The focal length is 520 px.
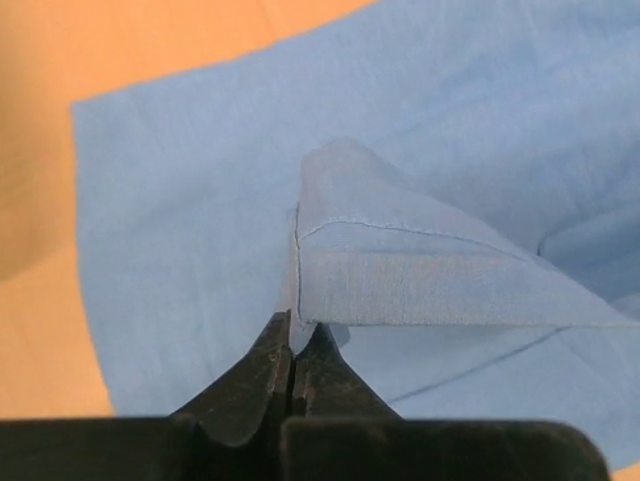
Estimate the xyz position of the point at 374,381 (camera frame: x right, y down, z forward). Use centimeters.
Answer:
(3.5, 9.0, 32.6)

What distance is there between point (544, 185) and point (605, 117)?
0.059m

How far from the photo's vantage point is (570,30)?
33.7 centimetres

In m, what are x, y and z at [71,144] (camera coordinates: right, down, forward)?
(-0.175, -0.068, 0.365)

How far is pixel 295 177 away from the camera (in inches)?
13.69

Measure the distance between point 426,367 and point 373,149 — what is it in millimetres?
145

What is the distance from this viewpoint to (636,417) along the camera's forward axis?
1.024 ft

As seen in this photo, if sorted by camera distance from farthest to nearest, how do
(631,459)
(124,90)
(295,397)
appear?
(124,90)
(631,459)
(295,397)

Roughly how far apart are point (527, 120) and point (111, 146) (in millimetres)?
279

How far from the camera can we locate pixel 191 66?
0.364 m

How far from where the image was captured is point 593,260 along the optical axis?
0.324m

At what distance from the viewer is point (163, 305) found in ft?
1.127

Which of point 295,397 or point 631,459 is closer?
point 295,397

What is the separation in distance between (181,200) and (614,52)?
301 millimetres

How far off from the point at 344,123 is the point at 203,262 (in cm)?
13.2

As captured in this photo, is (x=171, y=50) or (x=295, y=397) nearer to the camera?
(x=295, y=397)

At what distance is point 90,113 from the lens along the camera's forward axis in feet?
1.185

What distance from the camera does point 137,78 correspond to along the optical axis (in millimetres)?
366

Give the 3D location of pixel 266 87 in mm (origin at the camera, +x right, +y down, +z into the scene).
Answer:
(-36, -103, 354)

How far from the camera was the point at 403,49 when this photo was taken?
347 mm

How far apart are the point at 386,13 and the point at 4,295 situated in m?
0.327

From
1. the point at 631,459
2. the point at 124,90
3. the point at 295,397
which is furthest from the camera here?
the point at 124,90

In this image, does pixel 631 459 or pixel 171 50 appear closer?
pixel 631 459
